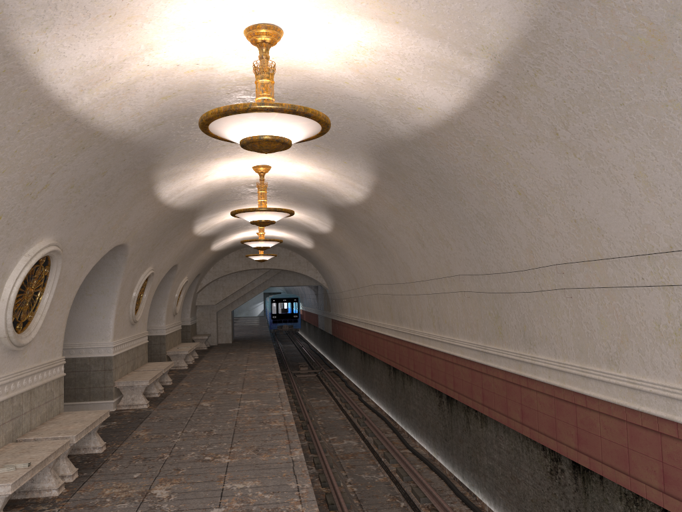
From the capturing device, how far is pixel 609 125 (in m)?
3.87

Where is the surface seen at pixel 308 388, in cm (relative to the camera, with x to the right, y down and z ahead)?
(-108, 443, 1978)

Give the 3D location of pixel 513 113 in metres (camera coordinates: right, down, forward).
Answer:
(1.34, -1.11, 4.59)

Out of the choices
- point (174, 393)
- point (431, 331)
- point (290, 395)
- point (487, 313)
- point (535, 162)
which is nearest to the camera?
point (535, 162)

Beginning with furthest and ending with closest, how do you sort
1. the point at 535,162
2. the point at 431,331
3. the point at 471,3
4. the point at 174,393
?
the point at 174,393 → the point at 431,331 → the point at 535,162 → the point at 471,3

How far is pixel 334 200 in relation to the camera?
10998mm

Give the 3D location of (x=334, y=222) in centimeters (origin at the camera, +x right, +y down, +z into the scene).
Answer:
(-14, -75, 1310)

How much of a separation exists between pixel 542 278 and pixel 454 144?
1599 millimetres

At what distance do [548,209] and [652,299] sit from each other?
1.23 m

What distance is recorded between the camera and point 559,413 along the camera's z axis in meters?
5.92

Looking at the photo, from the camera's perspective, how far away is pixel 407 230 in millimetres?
9353

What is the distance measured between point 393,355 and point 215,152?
7.05m

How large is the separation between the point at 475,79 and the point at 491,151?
38.9 inches

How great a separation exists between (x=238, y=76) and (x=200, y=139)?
1874 mm

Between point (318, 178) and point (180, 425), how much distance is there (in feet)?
14.7

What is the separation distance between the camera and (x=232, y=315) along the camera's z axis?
26.4 m

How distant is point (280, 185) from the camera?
428 inches

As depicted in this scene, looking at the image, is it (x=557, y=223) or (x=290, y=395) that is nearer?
(x=557, y=223)

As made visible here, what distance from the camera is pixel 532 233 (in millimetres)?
5723

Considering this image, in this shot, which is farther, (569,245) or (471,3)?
(569,245)

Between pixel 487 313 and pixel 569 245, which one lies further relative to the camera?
pixel 487 313

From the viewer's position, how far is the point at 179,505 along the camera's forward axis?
561cm

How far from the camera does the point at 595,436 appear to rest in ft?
17.3
